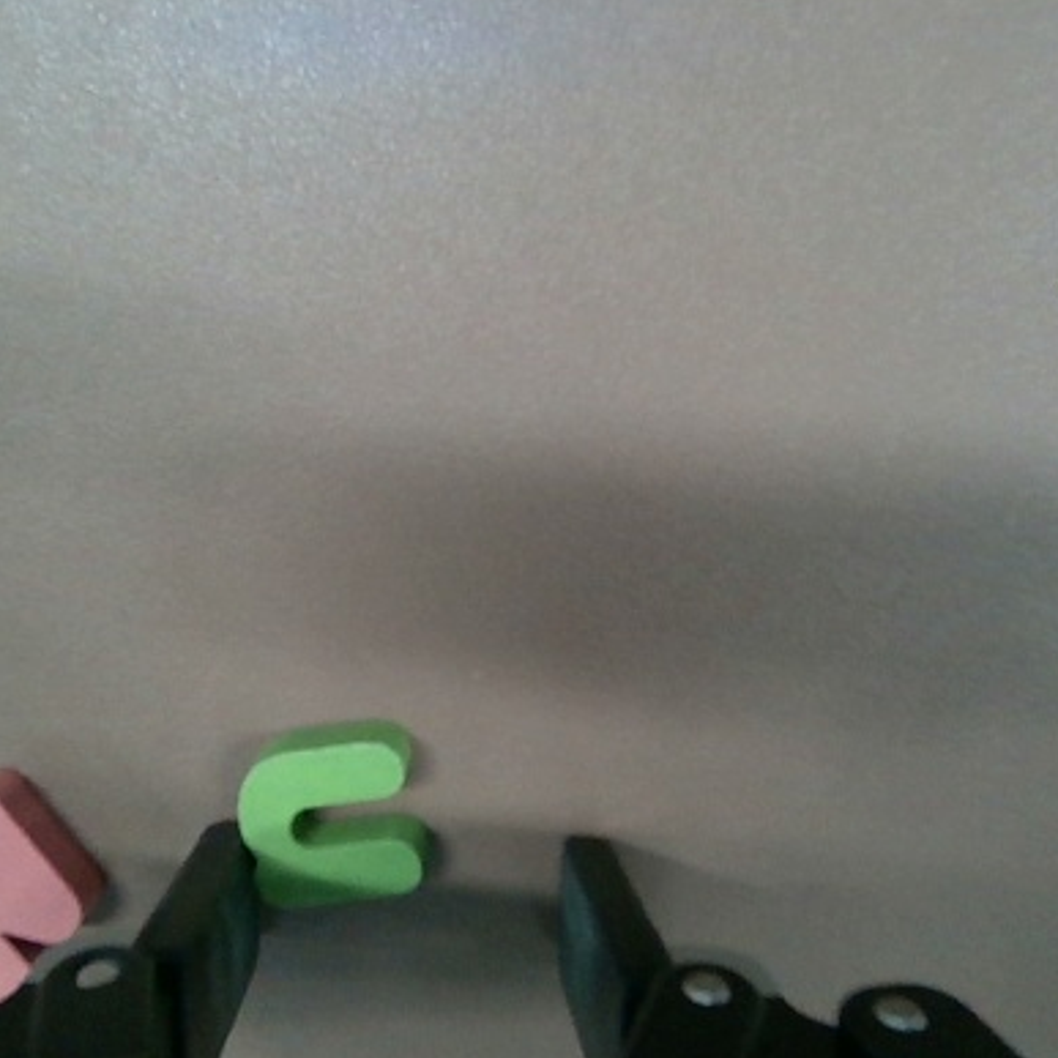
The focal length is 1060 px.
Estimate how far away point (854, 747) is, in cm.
14.7
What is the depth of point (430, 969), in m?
0.157
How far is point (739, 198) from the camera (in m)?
0.135
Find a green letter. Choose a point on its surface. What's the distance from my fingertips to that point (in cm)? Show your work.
Where the fingertips would meet: at (415, 889), depth ≈ 16.4 cm
Green letter: at (318, 862), depth ≈ 14.6 cm
Ahead = object depth − fingertip depth = 14.6 − 16.4 = -1.8 cm
Right of the fingertips ≈ -1.2 cm
Down from the fingertips ≈ -1.0 cm
Straight-line distance = √(ahead² + right² + down²) = √((-1.8)² + (-1.2)² + (-1.0)²) = 2.4 cm
